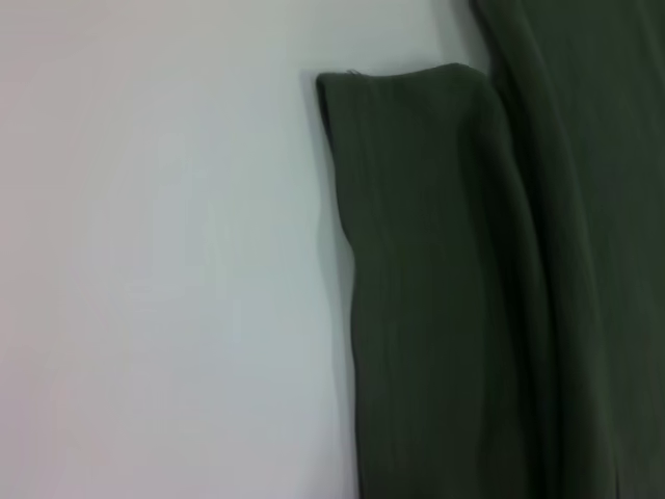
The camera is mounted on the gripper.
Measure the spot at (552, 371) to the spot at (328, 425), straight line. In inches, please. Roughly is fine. I'd say 3 in.
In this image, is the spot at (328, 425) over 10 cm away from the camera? Yes
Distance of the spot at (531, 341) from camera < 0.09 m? No
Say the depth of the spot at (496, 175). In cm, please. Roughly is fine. Roughly 24 cm from the viewpoint.
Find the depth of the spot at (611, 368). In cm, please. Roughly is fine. The camera is 25 cm from the spot at (611, 368).
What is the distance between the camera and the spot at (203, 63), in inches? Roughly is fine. 8 in, roughly.
